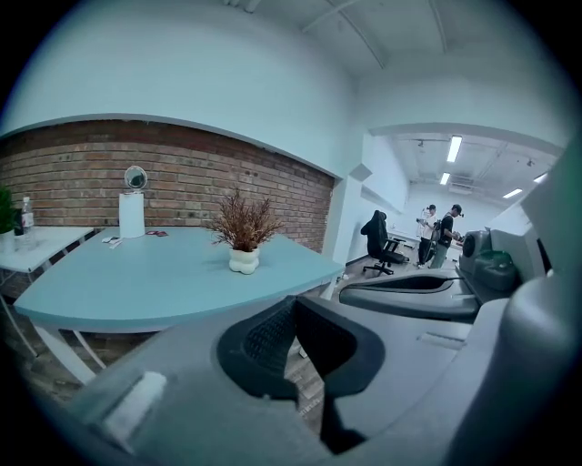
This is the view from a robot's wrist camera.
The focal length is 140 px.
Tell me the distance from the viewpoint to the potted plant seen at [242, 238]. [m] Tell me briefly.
It's roughly 0.38 m from the lens.
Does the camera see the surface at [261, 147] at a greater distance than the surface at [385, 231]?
No
